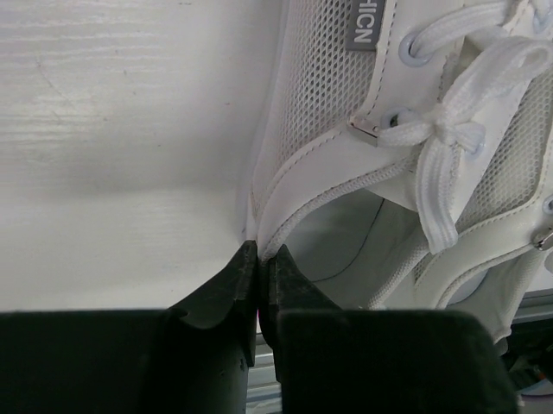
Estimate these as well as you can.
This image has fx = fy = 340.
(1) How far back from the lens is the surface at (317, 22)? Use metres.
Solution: Approx. 0.115m.
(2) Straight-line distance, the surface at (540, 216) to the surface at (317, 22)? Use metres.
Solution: Approx. 0.116m.
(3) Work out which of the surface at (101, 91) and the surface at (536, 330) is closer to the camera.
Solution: The surface at (101, 91).
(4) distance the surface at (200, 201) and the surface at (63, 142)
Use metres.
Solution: Approx. 0.070m.
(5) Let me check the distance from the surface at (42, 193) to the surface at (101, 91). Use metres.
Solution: Approx. 0.061m.
